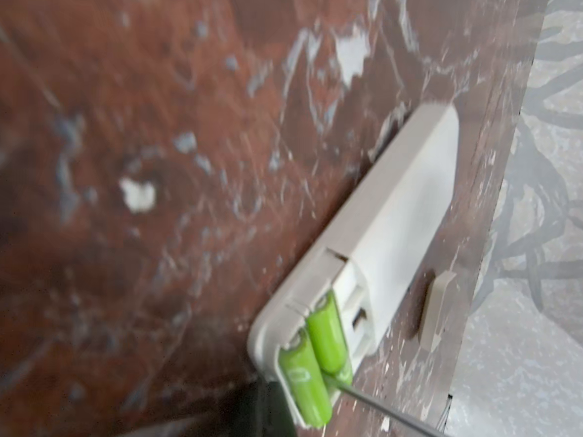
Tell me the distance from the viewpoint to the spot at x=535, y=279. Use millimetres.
583 millimetres
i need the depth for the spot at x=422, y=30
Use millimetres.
145 millimetres
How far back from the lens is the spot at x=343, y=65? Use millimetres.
99 millimetres
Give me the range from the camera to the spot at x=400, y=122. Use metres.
0.146 metres
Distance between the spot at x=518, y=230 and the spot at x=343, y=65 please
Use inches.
24.3 inches
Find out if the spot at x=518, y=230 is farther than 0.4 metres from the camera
Yes
